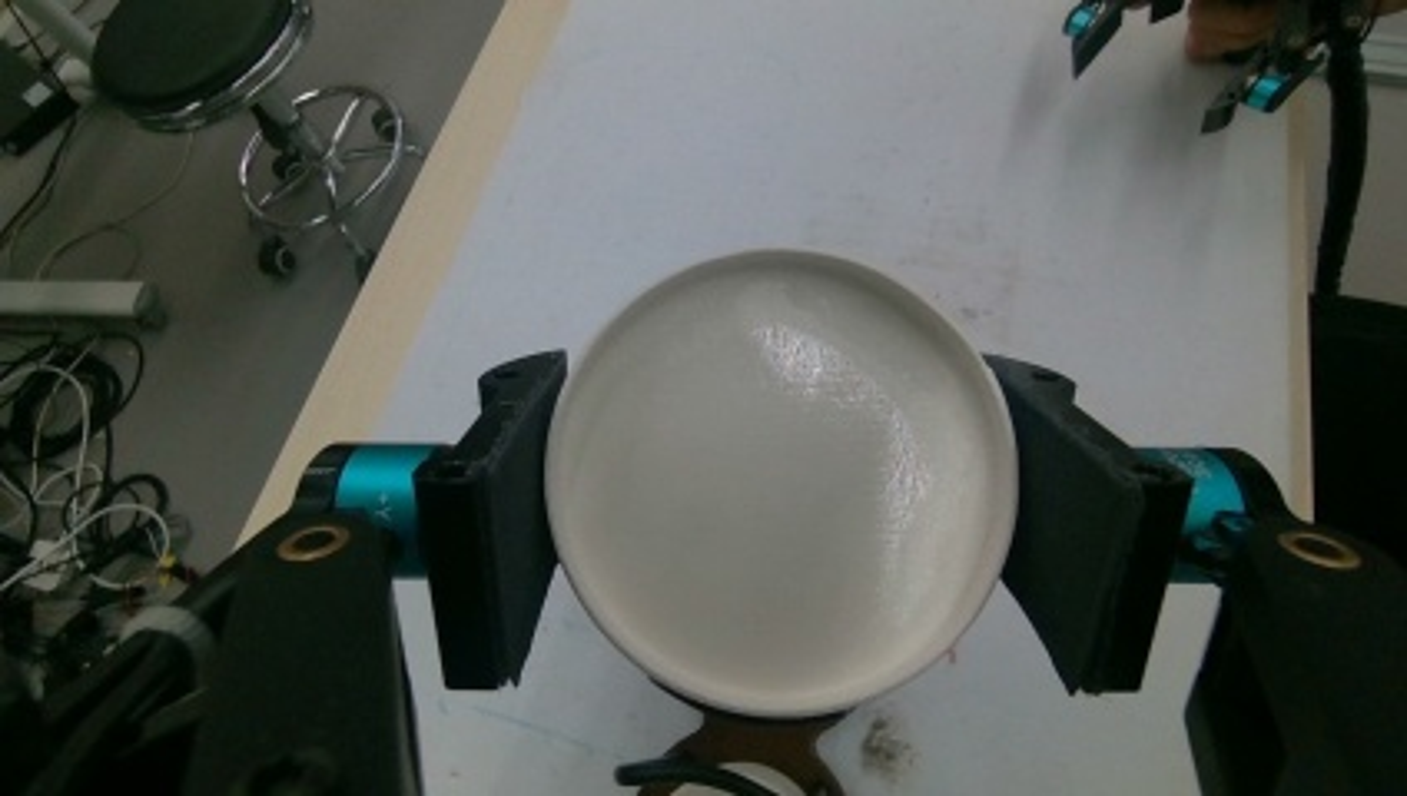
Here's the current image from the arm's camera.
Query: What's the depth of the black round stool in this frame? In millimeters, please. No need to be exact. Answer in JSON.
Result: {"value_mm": 1210}
